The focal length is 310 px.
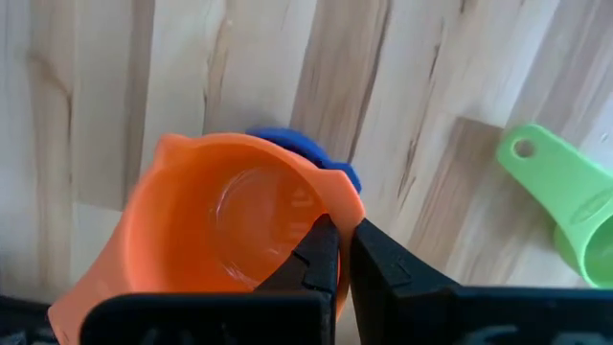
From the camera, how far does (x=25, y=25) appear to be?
0.588ft

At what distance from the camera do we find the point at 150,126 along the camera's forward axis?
19.6 cm

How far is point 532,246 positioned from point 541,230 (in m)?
0.014

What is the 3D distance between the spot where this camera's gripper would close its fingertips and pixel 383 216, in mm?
112

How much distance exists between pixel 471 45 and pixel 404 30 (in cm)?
4.1

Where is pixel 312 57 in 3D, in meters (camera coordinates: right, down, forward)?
(0.001, -0.069, 0.184)

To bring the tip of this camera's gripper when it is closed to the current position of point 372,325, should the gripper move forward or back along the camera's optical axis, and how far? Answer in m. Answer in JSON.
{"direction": "back", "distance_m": 0.039}

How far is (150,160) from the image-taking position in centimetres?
20.4

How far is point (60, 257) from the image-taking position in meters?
0.225

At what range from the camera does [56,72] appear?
187 mm

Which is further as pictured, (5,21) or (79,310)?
(5,21)

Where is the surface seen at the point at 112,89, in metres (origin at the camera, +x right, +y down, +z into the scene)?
(-0.123, -0.052, 0.190)

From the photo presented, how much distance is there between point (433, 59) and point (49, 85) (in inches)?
9.28

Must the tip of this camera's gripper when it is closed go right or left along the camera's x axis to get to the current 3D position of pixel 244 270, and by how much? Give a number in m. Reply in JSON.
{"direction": "left", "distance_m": 0.040}

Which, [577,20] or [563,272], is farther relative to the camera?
[563,272]

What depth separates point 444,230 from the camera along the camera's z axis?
217mm

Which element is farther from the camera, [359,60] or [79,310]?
[359,60]

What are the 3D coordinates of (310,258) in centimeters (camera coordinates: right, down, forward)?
(0.0, 1.9, 7.1)

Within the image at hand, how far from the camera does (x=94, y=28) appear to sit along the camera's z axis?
0.179 m

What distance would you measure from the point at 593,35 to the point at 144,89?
0.270 m

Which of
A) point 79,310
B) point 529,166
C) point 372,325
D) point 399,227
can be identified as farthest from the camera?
point 399,227

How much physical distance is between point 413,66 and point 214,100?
0.404 ft

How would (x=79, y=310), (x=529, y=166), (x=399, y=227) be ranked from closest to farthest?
(x=79, y=310)
(x=529, y=166)
(x=399, y=227)

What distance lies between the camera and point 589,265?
0.191 metres

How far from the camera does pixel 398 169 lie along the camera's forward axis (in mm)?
204

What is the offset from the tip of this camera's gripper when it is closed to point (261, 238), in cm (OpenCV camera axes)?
(-3.2, 1.0, 2.7)

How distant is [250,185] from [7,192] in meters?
0.198
